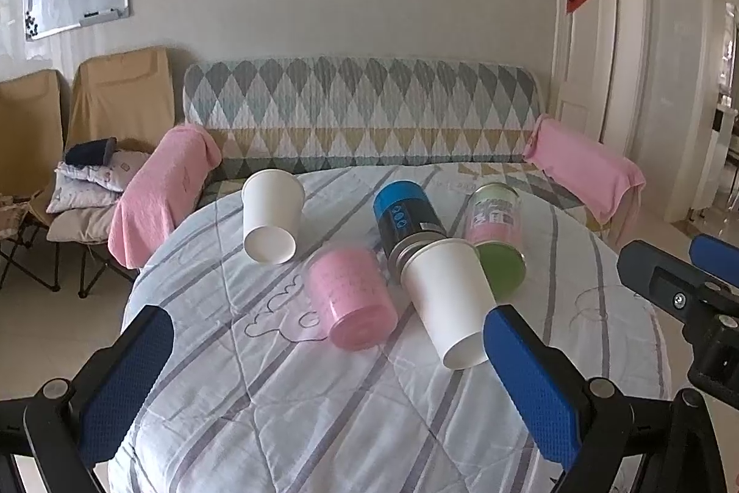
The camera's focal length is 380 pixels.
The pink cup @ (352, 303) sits 25.5 centimetres from the camera.
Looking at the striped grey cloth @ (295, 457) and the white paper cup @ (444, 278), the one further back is the white paper cup.
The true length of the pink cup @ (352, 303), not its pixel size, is 8.4 centimetres.
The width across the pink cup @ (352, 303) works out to 5.5 centimetres.
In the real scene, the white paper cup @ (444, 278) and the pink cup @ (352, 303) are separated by 7.2 centimetres, point to point.
